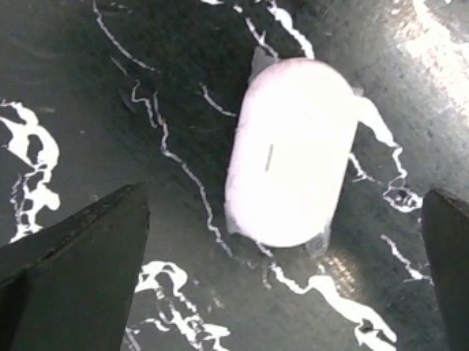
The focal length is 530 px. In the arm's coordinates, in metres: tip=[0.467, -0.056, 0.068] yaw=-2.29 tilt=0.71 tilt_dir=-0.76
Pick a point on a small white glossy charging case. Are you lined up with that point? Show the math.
Small white glossy charging case: pixel (299, 110)
Going straight down, the gripper lands at: (281, 175)
Offset right in the picture: about 0.006 m
Offset up in the picture: about 0.022 m
Picture right, in the arm's axes = (cos(yaw), sin(yaw)) = (cos(-2.29), sin(-2.29)) = (-0.659, -0.752)
Picture up, in the arm's axes = (-sin(yaw), cos(yaw)) = (0.752, -0.659)
Move = offset right * picture right + offset up * picture up = 0.006 * (-0.659, -0.752) + 0.022 * (0.752, -0.659) = (0.013, -0.019) m
Goal = tip + move = (0.467, -0.056) + (0.013, -0.019) = (0.480, -0.075) m
Length of the move = sqrt(0.013^2 + (-0.019)^2) = 0.023 m
Lined up (within 0.02 m)? 0.023 >= 0.02, so no
